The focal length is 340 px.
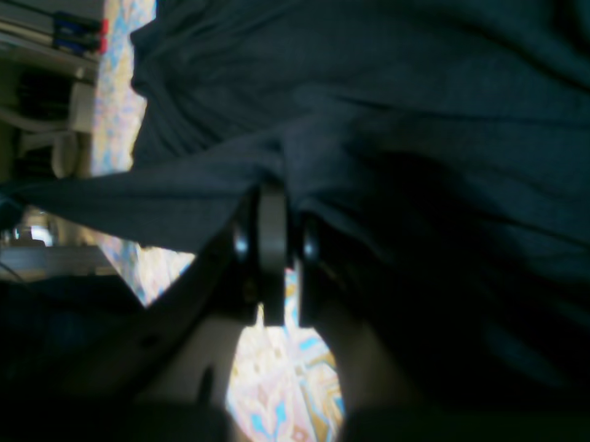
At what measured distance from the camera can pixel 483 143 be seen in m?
0.149

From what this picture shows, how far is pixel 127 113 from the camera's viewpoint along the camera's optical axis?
0.542 metres

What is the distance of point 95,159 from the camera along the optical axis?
2.270ft

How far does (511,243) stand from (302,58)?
170 millimetres

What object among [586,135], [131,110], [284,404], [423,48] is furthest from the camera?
[131,110]

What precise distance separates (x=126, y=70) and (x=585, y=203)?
0.632 meters

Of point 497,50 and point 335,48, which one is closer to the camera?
point 497,50

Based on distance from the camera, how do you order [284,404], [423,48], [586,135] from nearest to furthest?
[586,135], [423,48], [284,404]

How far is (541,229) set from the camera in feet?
0.439

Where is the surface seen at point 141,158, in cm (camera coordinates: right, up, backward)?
(-20.5, 8.4, -44.3)

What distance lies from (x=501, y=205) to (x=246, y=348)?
21.8 centimetres

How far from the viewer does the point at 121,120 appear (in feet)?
1.849

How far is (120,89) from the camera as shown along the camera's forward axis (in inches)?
22.71

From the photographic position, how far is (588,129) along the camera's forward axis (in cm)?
12.4

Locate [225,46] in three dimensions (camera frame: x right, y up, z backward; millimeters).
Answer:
(-63, 157, -301)

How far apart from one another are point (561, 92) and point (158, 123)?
1.283 feet

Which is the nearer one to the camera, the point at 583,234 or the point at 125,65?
the point at 583,234

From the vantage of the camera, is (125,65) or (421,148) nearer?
(421,148)

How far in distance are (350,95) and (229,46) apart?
6.05 inches

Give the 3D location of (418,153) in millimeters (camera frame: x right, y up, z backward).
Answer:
(59, 33, -165)

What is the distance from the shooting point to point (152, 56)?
17.03 inches

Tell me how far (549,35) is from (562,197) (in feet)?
0.205

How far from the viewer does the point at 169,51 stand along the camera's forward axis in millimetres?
390
